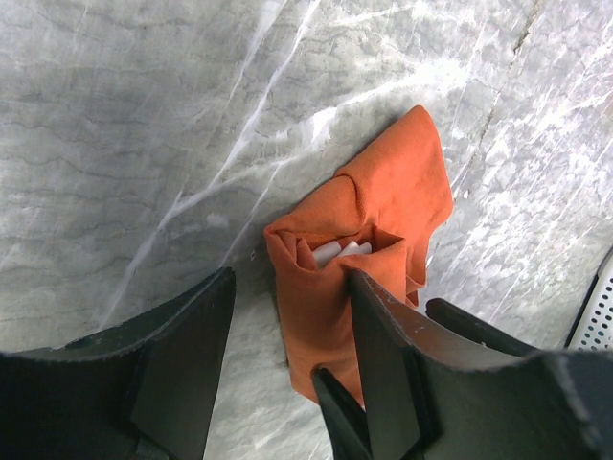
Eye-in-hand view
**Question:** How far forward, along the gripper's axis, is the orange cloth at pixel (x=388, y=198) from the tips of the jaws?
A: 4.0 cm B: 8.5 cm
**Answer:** A

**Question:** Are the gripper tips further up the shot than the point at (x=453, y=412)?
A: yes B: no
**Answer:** A

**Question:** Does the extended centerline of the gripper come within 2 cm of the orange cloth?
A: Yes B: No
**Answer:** B

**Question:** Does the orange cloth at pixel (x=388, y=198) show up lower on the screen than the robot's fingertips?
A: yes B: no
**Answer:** B

